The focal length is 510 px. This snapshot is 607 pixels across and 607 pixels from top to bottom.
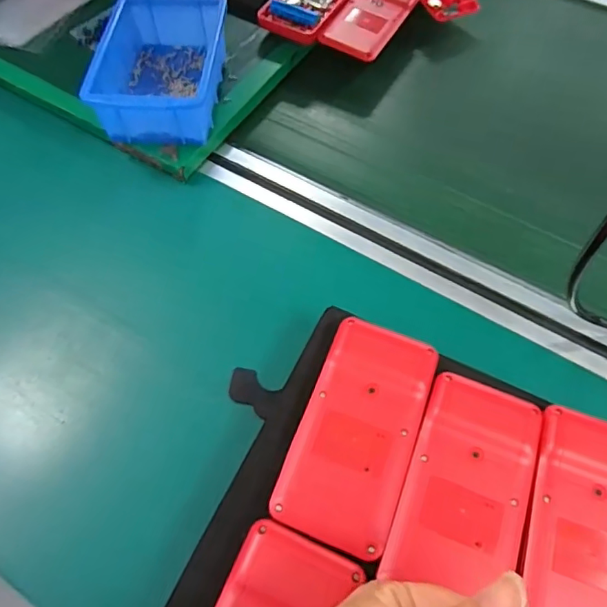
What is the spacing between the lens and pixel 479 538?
0.265 meters

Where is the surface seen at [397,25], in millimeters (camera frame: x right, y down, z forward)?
(95, -282, 494)

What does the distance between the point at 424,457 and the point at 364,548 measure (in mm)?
55

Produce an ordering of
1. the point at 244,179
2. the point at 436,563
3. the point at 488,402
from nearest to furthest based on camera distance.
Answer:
1. the point at 436,563
2. the point at 488,402
3. the point at 244,179

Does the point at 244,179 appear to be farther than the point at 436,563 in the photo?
Yes

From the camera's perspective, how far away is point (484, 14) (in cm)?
52.3

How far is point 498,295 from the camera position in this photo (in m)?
0.393

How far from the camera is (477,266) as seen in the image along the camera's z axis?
1.327 ft

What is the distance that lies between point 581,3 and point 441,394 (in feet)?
1.671

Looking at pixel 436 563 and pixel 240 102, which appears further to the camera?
pixel 240 102

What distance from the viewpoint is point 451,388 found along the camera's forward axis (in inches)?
11.63

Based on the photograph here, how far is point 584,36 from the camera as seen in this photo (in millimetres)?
513

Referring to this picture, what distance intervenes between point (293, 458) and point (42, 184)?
0.349m

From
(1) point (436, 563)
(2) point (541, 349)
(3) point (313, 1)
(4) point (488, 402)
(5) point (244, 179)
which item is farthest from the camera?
(3) point (313, 1)

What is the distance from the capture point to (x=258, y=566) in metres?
0.261

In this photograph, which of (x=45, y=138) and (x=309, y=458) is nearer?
(x=309, y=458)

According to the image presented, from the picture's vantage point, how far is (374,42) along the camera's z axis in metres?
0.475

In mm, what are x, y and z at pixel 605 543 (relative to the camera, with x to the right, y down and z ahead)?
(151, 119, 264)

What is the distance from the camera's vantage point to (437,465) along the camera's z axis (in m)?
0.280

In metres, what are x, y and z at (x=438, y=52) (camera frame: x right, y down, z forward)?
(0.144, -0.268, 0.523)

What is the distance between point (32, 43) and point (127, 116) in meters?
0.192

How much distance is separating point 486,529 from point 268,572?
0.110 meters

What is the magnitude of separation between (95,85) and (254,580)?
1.220 feet
